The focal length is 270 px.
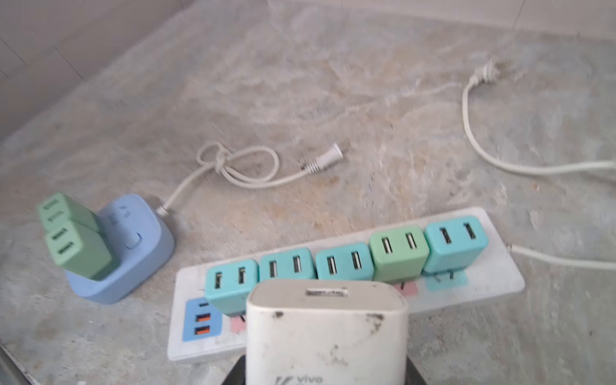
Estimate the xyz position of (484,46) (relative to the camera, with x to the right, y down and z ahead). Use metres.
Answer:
(0.278, -0.213, 0.428)

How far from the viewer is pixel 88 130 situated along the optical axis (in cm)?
47.1

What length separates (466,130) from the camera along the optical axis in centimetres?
33.6

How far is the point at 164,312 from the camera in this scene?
0.886 feet

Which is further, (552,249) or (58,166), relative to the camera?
(58,166)

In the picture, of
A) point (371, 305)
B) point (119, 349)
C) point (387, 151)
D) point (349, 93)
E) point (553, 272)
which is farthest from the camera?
point (349, 93)

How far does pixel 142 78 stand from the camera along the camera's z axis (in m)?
0.54

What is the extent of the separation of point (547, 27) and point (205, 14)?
671 millimetres

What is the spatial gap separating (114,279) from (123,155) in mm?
216

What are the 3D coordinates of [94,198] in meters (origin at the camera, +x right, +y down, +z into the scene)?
(-0.287, 0.008, 0.377)

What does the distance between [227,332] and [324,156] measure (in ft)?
0.66

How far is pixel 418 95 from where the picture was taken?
38.9 centimetres

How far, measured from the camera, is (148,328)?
0.863 feet

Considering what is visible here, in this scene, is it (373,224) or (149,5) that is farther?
(149,5)

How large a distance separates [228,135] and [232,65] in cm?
17.3

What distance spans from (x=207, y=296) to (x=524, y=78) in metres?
0.47

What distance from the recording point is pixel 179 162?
1.281 ft

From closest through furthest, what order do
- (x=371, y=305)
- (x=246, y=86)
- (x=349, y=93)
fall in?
(x=371, y=305), (x=349, y=93), (x=246, y=86)

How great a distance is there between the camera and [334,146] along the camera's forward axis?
1.064 feet

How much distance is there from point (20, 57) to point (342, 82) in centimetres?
61.1

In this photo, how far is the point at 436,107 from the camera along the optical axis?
14.57 inches

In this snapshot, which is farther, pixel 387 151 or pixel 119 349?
pixel 387 151

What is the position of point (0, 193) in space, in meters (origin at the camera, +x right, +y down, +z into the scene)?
(-0.449, 0.002, 0.414)
